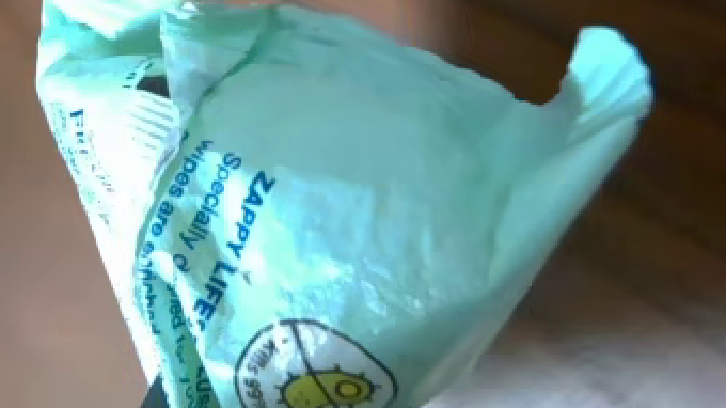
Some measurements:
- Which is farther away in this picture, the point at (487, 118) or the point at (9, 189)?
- The point at (9, 189).
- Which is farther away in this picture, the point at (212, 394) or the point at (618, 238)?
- The point at (618, 238).
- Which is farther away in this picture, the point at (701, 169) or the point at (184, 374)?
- The point at (701, 169).
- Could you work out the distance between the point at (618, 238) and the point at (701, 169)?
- 18mm.
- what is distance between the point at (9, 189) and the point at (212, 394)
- 201mm.
